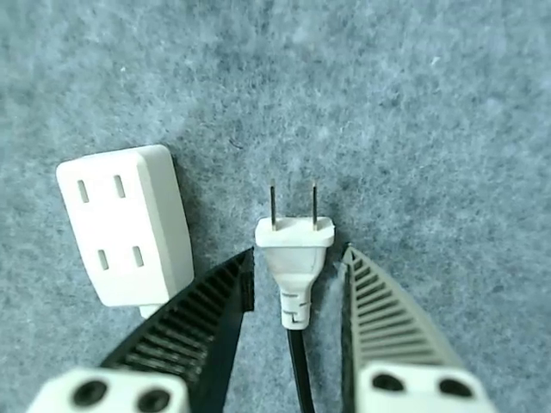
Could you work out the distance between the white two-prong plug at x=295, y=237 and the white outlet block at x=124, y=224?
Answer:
roughly 0.051 meters
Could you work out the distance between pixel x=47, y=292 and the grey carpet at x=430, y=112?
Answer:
roughly 0.149 meters
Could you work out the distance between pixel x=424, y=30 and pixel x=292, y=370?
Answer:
roughly 0.120 meters
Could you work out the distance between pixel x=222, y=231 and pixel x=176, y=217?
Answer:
roughly 0.016 meters
